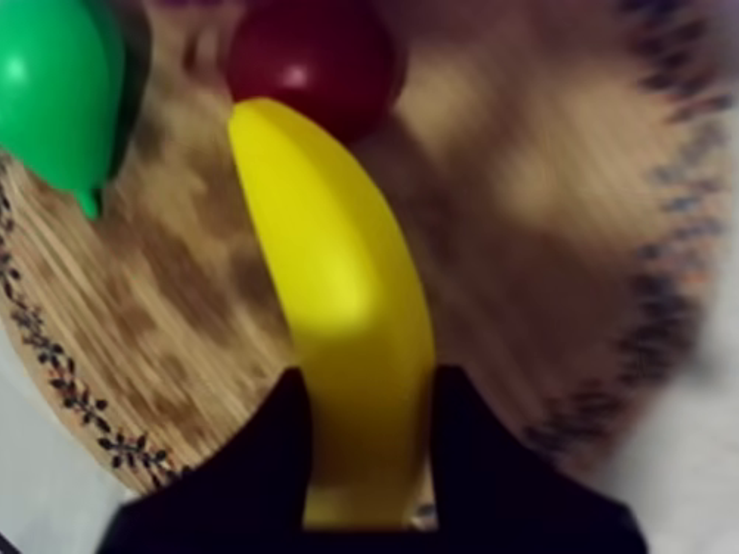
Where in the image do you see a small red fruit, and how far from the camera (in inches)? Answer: 314,61, 5.3 inches
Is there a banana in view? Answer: yes
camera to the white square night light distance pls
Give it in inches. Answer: I can't see the white square night light here.
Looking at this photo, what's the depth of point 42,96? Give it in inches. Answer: About 6.1 inches from the camera.
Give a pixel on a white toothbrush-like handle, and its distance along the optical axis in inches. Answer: I don't see any white toothbrush-like handle in this image.
